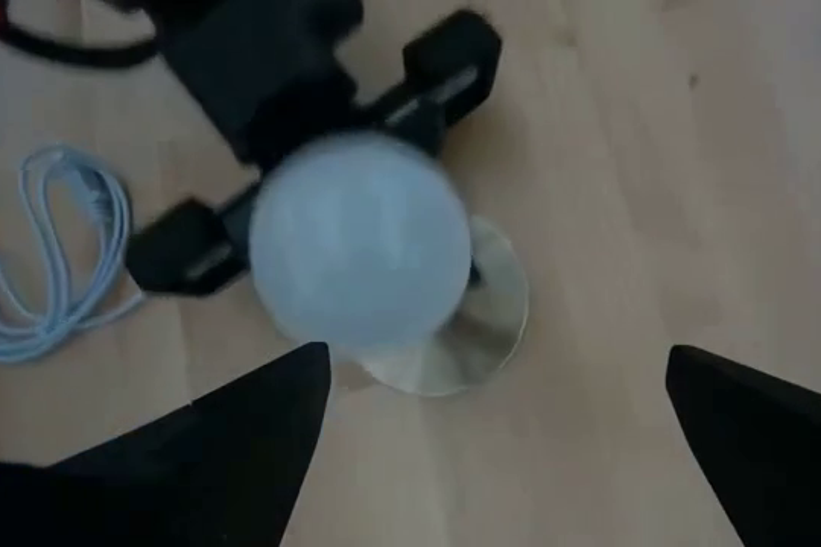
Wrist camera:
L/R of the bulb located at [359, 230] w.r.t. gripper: Left
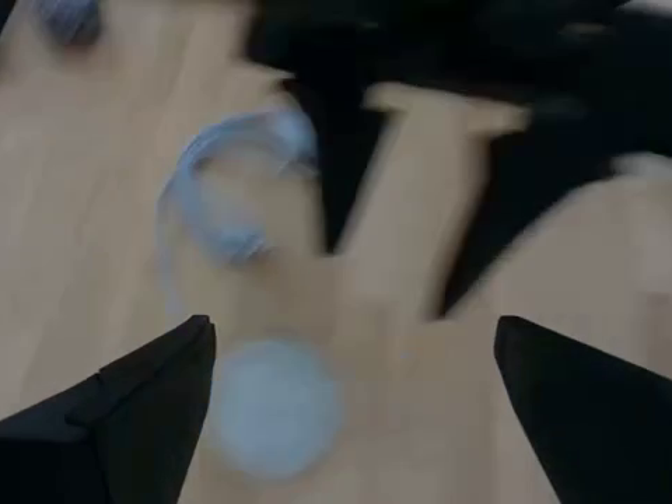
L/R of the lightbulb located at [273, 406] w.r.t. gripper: Left
